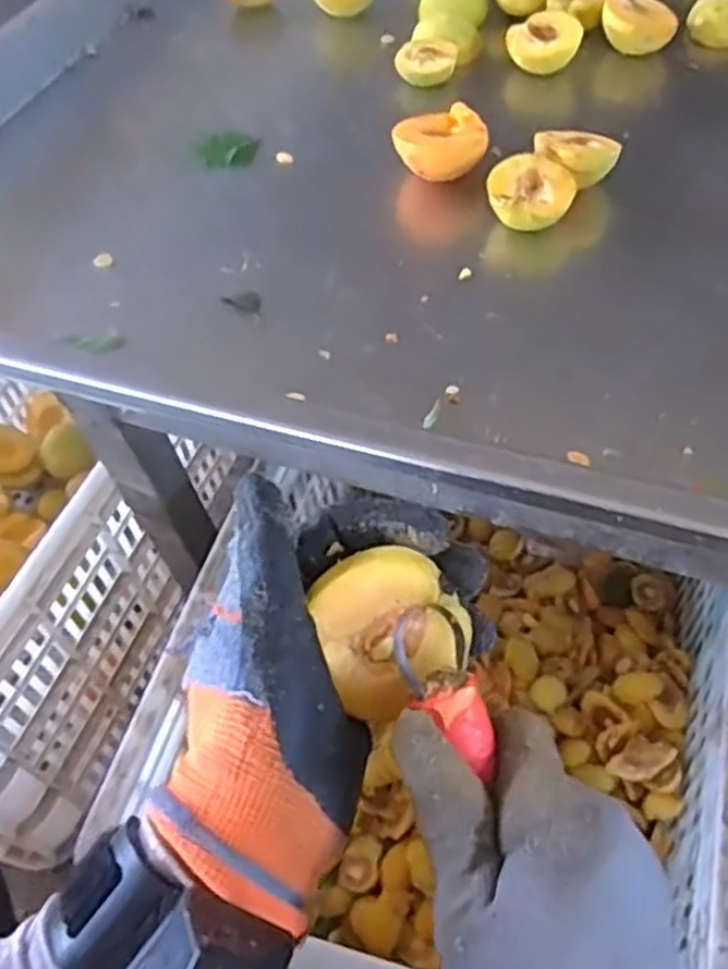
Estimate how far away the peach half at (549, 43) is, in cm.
69.4
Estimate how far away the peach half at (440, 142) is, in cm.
61.7
